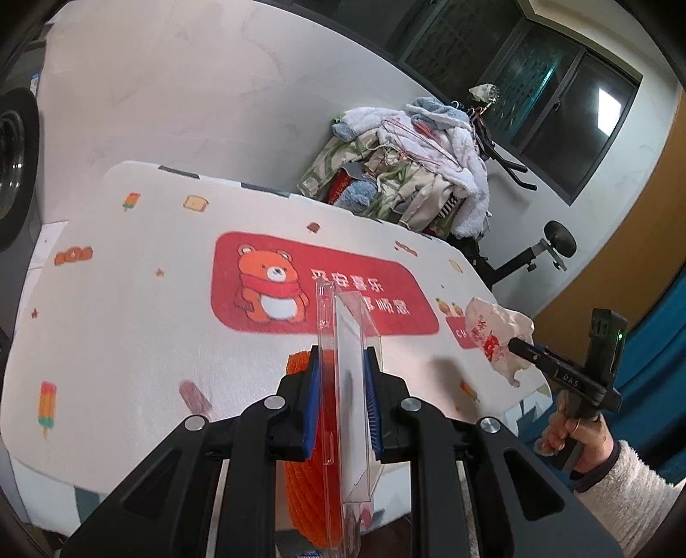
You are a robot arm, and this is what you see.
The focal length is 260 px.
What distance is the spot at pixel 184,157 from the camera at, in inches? 33.3 in
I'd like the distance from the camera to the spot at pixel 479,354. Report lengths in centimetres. 45.4 cm
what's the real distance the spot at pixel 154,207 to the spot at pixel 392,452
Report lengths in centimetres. 43.3 cm
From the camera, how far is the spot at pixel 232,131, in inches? 34.7 in
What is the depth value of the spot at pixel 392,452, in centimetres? 6.3 cm
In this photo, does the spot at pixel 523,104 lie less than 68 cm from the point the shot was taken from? No
